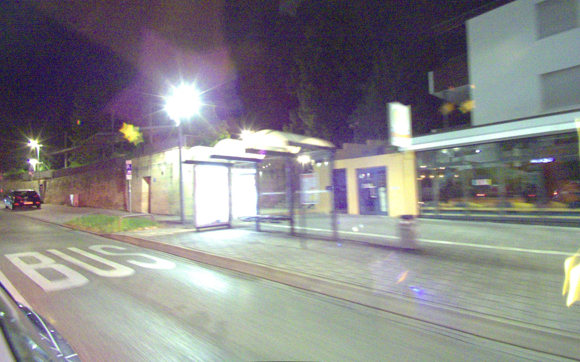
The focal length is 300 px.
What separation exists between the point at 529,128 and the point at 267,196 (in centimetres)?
1360

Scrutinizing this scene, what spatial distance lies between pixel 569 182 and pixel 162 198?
1891cm

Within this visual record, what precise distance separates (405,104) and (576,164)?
24.8 ft

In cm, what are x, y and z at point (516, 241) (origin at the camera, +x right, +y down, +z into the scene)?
(555, 144, 725)

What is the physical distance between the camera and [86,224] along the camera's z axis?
11784 millimetres

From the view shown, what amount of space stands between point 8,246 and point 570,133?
54.9 ft

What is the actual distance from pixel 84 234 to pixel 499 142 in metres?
14.9

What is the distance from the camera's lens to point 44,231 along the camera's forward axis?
11.3 meters

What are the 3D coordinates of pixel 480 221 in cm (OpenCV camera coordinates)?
(696, 144, 1075)

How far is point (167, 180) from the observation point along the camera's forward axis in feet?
54.3

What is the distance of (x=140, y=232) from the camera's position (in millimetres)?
9809

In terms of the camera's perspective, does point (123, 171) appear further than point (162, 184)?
Yes

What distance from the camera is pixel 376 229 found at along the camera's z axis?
979cm

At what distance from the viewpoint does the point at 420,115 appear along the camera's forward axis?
21718 mm

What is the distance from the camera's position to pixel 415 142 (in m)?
12.0

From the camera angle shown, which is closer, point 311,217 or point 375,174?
point 311,217

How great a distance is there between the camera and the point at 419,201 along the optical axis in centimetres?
1255

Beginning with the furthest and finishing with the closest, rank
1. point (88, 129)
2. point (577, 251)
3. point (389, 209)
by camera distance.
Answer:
point (88, 129) > point (389, 209) > point (577, 251)

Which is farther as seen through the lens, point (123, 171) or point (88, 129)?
point (88, 129)

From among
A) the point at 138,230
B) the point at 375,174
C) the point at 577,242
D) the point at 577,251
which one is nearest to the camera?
the point at 577,251

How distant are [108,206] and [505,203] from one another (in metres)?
23.0

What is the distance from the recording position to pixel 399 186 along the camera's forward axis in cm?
1286

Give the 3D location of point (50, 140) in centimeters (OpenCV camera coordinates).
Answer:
(-4015, -652, 5152)
